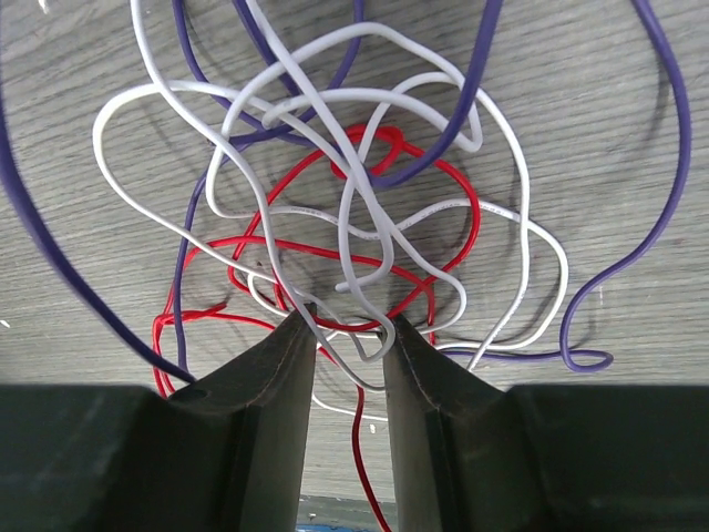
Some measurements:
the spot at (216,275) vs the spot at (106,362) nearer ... spot at (216,275)
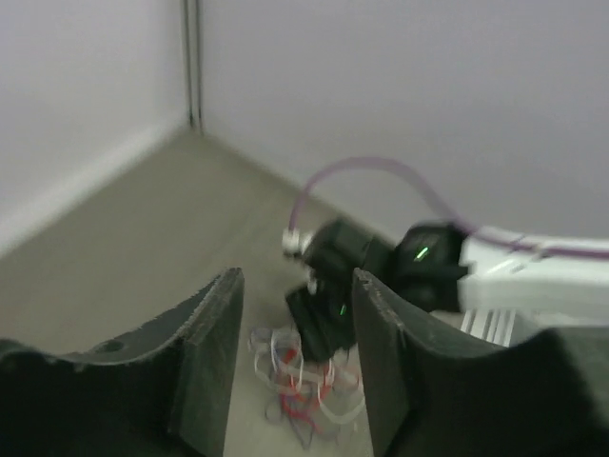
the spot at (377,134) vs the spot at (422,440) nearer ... spot at (422,440)
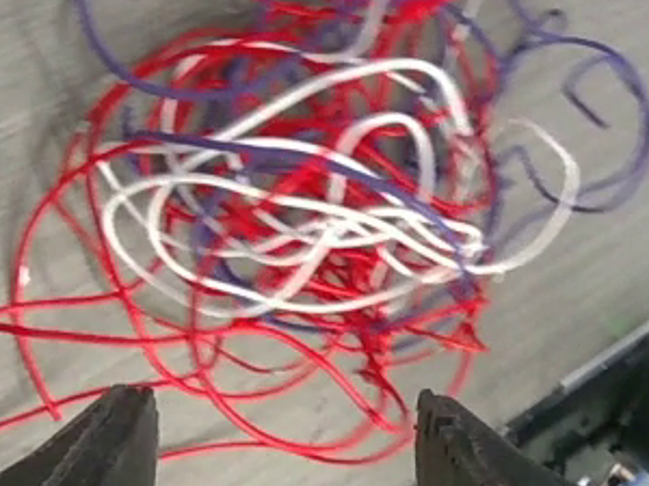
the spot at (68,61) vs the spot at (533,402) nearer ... spot at (68,61)
